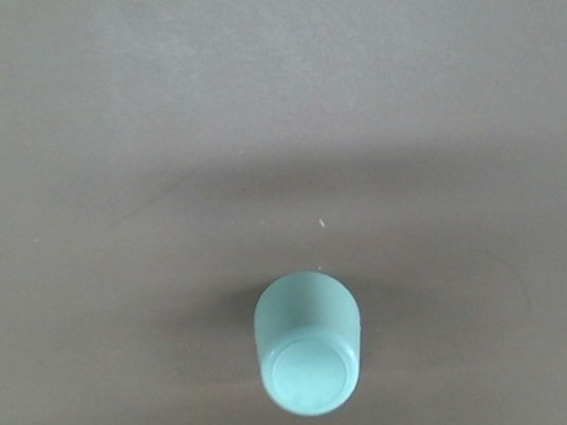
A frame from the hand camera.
How far is the mint cup at pixel (x=308, y=343) from me, looking through this camera? No need to be exact. Use a full sentence.
Looking through the camera, the mint cup at pixel (x=308, y=343) is about 32 centimetres away.

Please verify whether the lens is less than 20 centimetres from the point at (x=133, y=206).
nope

depth from camera for the point at (x=240, y=407)
No need to be exact. Use a full sentence.
The distance from the camera to the point at (x=240, y=407) comes out to 42 centimetres.

distance the point at (x=240, y=407) and the mint cup at pixel (x=308, y=343)
No need to be exact. Use a full sentence.
The direct distance between the point at (x=240, y=407) and the mint cup at pixel (x=308, y=343) works out to 13 centimetres.

Estimate how far from the lens the point at (x=281, y=163) is. No need to be exact. Use a full sentence.
The z-distance from the camera to the point at (x=281, y=163) is 39 centimetres.

Measure how far the point at (x=340, y=15) and the point at (x=379, y=115) are from each other. No need to be exact. Use a full sentence.
As the crow flies, the point at (x=340, y=15) to the point at (x=379, y=115) is 7 centimetres.

